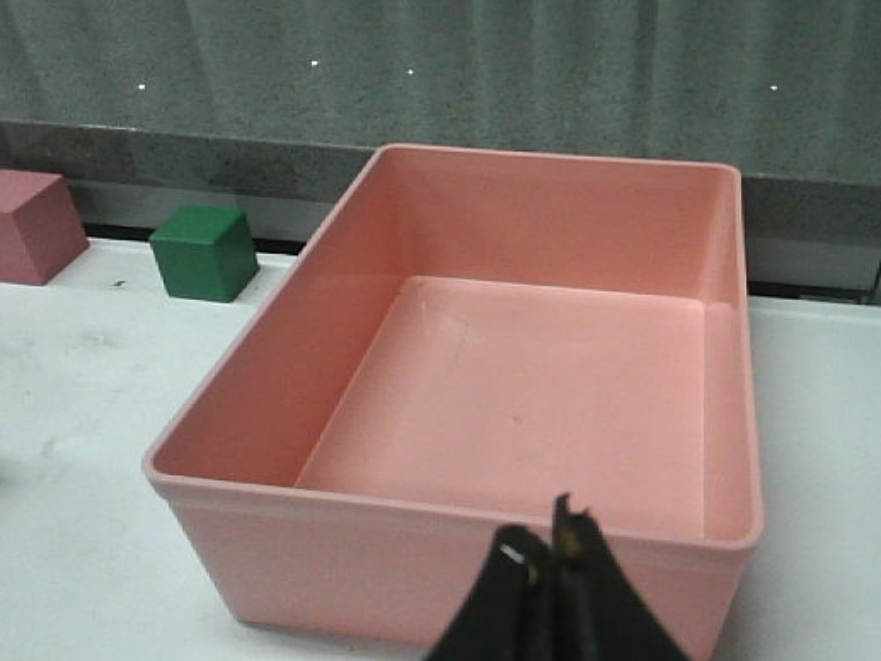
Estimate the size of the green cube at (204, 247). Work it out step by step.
Physical size ≈ 6.6 cm
Edge pixels: (204, 206), (204, 298)
Apparent size = 298 - 206 = 92 px
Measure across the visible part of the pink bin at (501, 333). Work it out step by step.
Physical size ≈ 23.8 cm
Edge pixels: (207, 379), (751, 416)
Apparent size = √((751 - 207)² + (416 - 379)²) = 545 px
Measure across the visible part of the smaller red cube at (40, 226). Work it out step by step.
Physical size ≈ 8.2 cm
Edge pixels: (40, 172), (40, 283)
Apparent size = 283 - 172 = 111 px
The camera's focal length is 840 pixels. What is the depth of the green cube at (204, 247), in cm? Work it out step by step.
Distance from the camera = focal length × physical size / apparent size = 840 × 6.6 / 92 = 60.3 cm
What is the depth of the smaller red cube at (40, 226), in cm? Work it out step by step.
Distance from the camera = focal length × physical size / apparent size = 840 × 8.2 / 111 = 62.1 cm
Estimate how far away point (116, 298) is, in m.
0.604
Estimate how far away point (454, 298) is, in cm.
59.5
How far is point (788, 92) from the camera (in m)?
0.654
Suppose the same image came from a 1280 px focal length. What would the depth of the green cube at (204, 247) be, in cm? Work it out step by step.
Distance from the camera = focal length × physical size / apparent size = 1280 × 6.6 / 92 = 91.8 cm
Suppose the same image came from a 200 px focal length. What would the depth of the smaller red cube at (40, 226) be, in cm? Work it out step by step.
Distance from the camera = focal length × physical size / apparent size = 200 × 8.2 / 111 = 14.8 cm
